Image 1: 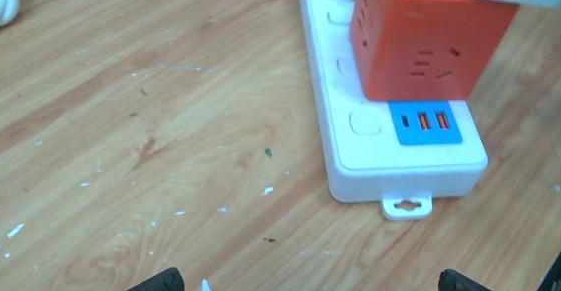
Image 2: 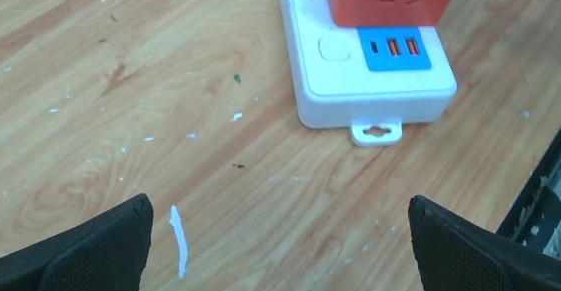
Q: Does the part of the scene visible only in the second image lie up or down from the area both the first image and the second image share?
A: Down.
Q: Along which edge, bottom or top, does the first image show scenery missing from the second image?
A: Top.
